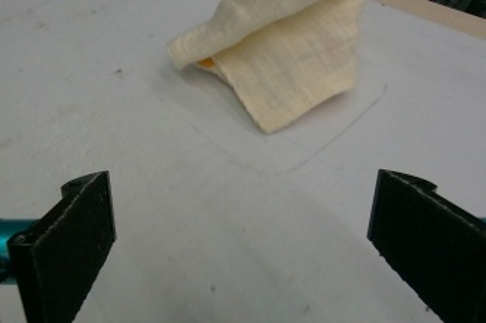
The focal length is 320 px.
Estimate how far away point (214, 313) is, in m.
0.147
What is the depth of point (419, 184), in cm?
8.3
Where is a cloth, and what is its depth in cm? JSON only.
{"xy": [275, 46], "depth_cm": 21.9}
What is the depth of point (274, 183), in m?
0.189
